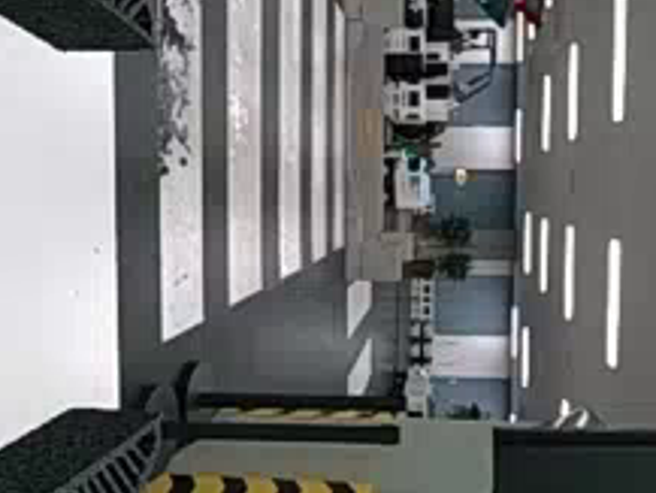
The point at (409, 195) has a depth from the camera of 365.1 inches.
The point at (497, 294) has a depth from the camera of 474.3 inches.
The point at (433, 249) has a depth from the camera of 483.7 inches.
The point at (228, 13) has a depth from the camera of 122.7 inches.
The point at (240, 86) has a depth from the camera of 131.5 inches.
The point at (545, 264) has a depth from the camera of 417.0 inches.
